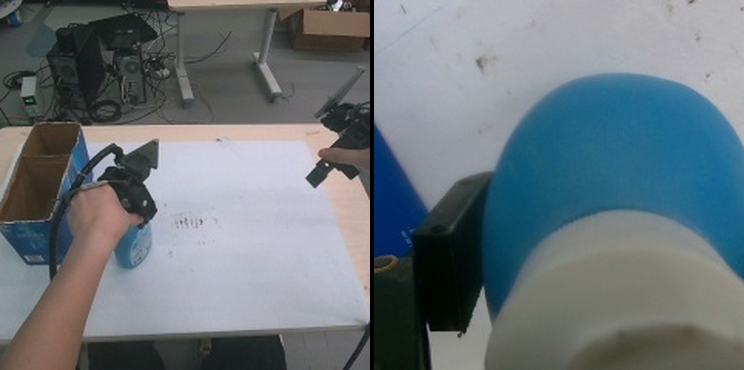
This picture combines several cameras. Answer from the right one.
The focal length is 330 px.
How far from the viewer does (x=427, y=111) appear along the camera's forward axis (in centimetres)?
21.9

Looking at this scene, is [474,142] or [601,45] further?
[474,142]

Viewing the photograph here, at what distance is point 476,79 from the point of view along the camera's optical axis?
0.21m

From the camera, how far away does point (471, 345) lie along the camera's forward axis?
0.26 meters

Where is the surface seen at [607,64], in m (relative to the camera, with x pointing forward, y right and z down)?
(0.202, 0.030, -0.074)

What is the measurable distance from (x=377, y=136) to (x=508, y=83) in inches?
3.67

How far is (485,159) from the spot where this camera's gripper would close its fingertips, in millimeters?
127

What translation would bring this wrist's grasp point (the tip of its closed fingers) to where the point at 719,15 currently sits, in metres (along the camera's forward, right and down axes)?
(0.078, 0.082, -0.104)

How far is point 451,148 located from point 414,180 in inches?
1.41

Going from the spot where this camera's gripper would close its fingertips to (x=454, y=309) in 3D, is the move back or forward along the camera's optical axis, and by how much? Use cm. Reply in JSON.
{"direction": "back", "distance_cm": 3.5}

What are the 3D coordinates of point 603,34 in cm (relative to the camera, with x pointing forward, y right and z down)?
(19.9, 2.6, -9.0)

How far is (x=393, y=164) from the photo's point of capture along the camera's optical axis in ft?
0.72

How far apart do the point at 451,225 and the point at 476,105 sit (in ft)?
0.51

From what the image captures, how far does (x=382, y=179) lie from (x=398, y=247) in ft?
0.14

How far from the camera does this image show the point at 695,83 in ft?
0.66

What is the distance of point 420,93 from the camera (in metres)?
0.22

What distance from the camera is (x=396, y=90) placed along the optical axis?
217 mm

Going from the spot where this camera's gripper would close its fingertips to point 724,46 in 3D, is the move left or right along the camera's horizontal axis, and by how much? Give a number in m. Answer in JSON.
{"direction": "right", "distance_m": 0.087}

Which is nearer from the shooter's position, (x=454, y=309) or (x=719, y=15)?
(x=454, y=309)

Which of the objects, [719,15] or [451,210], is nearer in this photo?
[451,210]

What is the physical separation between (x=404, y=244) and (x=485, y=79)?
0.11m

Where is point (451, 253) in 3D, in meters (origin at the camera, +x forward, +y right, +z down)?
(0.074, -0.024, 0.015)

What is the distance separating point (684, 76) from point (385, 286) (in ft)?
0.64

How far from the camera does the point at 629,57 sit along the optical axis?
20.0 cm

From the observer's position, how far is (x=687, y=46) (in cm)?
19.6
